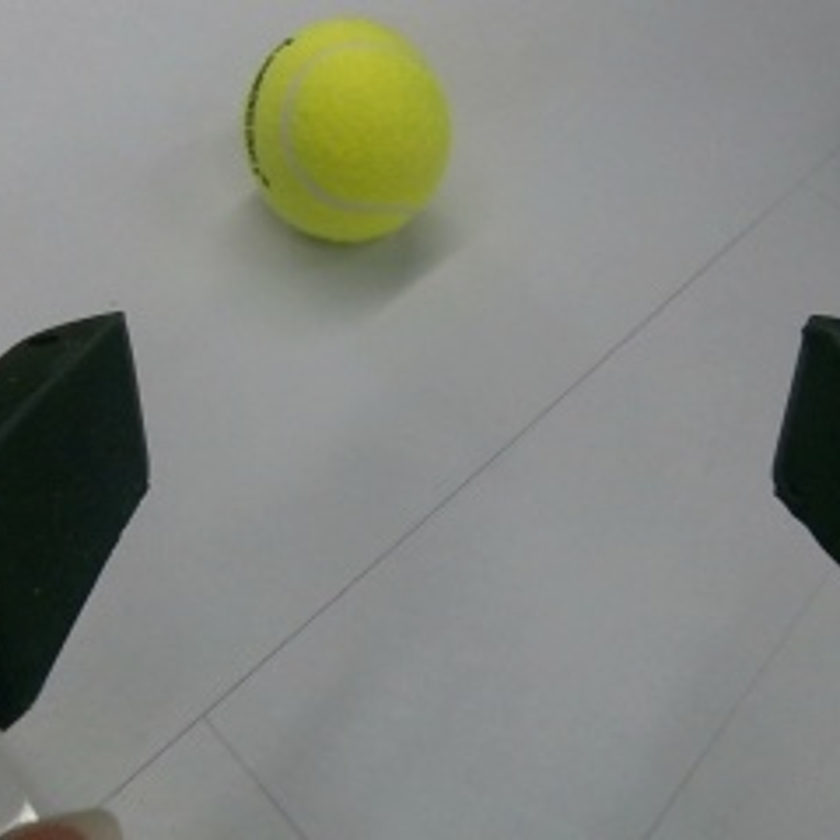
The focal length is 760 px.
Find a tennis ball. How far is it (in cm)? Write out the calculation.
Pixel: (348, 113)
Opposite edges: (246, 129), (449, 129)
Size in pixels = 449 − 246 = 203 px
True size ≈ 6.1 cm
Depth = focal length × true size ÷ size in pixels = 760 × 6.1 ÷ 203 = 22.8 cm
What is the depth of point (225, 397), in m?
0.224
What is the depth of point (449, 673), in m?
0.191
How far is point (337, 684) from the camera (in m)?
0.186
